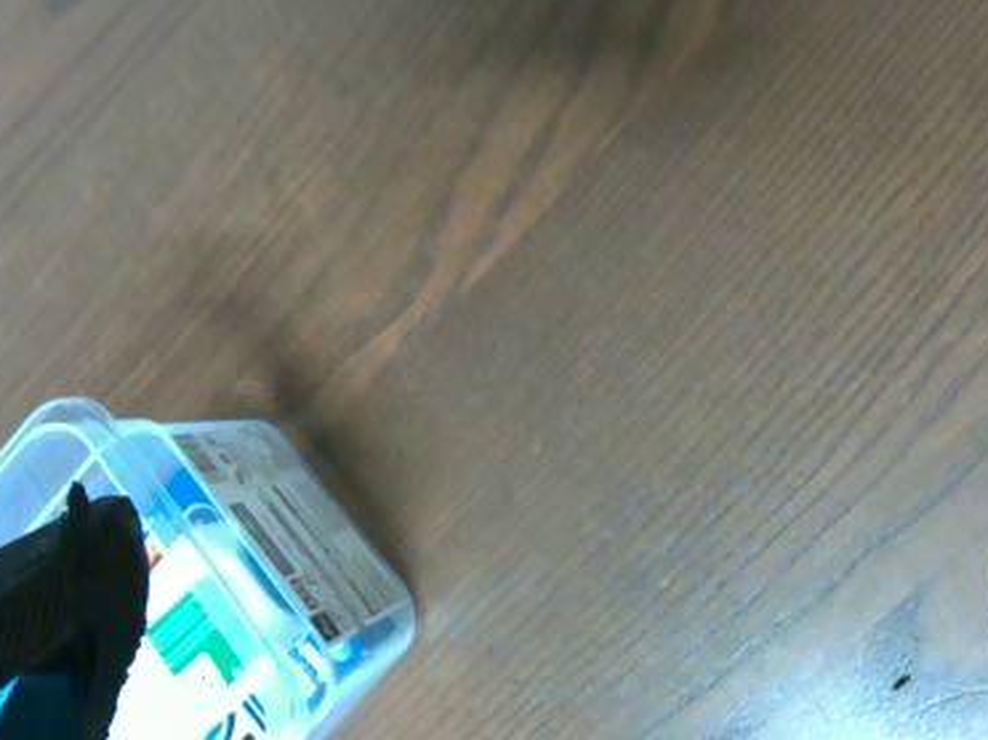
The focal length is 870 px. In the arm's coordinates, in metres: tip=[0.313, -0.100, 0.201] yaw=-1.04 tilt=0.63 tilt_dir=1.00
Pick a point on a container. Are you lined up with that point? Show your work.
Container: at (278, 605)
Spot straight below the gripper: (765, 435)
Offset right in the picture ≈ -0.146 m
Offset up in the picture ≈ -0.053 m
Picture right, in the arm's axes = (cos(yaw), sin(yaw)) = (cos(-1.04), sin(-1.04)) = (0.506, -0.862)
Picture up, in the arm's axes = (-sin(yaw), cos(yaw)) = (0.862, 0.506)
Move = offset right * picture right + offset up * picture up = -0.146 * (0.506, -0.862) + (-0.053) * (0.862, 0.506) = (-0.120, 0.099) m
Goal = tip + move = (0.313, -0.100) + (-0.120, 0.099) = (0.193, -0.001) m
Distance to move = sqrt((-0.120)^2 + 0.099^2) = 0.156 m
Lined up (within 0.02 m)? 0.156 >= 0.02, so no
